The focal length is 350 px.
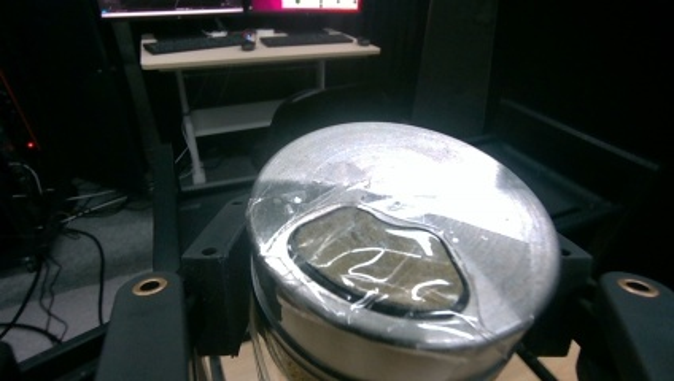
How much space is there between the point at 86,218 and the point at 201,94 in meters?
0.848

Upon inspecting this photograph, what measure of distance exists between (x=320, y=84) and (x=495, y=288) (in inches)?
82.68

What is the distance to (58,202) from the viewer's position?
1569 mm

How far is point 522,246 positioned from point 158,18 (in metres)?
1.924

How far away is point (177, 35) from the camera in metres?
1.612

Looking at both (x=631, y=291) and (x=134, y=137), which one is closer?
(x=631, y=291)

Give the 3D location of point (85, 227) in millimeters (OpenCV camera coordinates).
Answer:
(-1156, 169, 1570)

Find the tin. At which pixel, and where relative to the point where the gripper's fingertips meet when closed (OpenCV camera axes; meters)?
(396, 262), offset (0.002, 0.007, -0.046)

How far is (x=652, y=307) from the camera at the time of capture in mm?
61

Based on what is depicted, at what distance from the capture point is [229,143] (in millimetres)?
2145

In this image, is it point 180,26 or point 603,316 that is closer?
point 603,316

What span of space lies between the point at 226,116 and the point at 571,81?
155.7cm

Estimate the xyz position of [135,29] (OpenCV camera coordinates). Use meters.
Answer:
(-0.960, -0.772, 1.632)

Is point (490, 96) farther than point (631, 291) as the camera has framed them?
Yes

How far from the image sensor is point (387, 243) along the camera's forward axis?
70 mm

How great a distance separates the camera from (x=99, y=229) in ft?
5.129

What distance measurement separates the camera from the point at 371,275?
64mm

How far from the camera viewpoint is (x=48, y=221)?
1.467 meters
